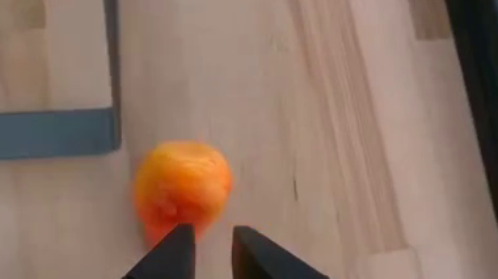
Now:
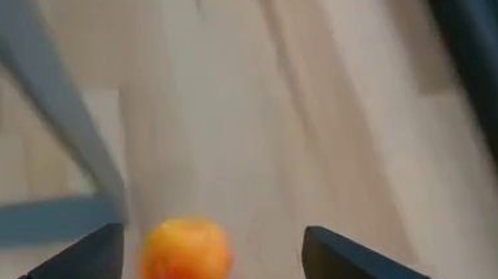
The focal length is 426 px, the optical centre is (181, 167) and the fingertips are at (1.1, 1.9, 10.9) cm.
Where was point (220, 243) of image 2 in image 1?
[222, 170]
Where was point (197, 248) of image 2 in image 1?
[199, 175]
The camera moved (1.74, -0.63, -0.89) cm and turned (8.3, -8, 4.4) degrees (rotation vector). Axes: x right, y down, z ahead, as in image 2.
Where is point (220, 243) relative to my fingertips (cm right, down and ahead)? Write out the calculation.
Same point in image 1: (222, 170)
Lens distortion: small
Without the rotation = (222, 170) rotated by (-8.3, 8, -4.4) degrees = (287, 227)
Disparity in x = 287 − 220 = 67 px
Pixels from centre = 287 − 181 = 106 px
Depth = (focal length × move right − pixels from centre × move ahead) / disparity = (426 × 1.74 − 106 × (-0.89)) / 67 = (741.24 − (-94.34)) / 67 = 835.58 / 67 = 12.5 cm
Right of the camera = (x − centre x) × depth / focal length = (220 − 181) × 12.5 / 426 = 1.1 cm
Down from the camera = (y − centre y) × depth / focal length = (243 − 167) × 12.5 / 426 = 2.2 cm
Offset = (right, down, depth) − fingertips = (1.1, 2.2, 12.5) − (1.1, 1.9, 10.9) = (0.0, 0.3, 1.6) cm
Would closing now pinch that exact spot? maybe
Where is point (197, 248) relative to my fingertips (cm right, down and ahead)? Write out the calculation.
Same point in image 1: (199, 175)
Lens distortion: small
Without the rotation = (199, 175) rotated by (-8.3, 8, -4.4) degrees = (263, 234)
Disparity in x = 263 − 197 = 66 px
Pixels from centre = 263 − 181 = 82 px
Depth = (focal length × move right − pixels from centre × move ahead) / disparity = (426 × 1.74 − 82 × (-0.89)) / 66 = (741.24 − (-72.98)) / 66 = 814.22 / 66 = 12.3 cm
Right of the camera = (x − centre x) × depth / focal length = (197 − 181) × 12.3 / 426 = 0.5 cm
Down from the camera = (y − centre y) × depth / focal length = (248 − 167) × 12.3 / 426 = 2.3 cm
Offset = (right, down, depth) − fingertips = (0.5, 2.3, 12.3) − (1.1, 1.9, 10.9) = (-0.6, 0.4, 1.4) cm
Would closing now pinch that exact spot? maybe
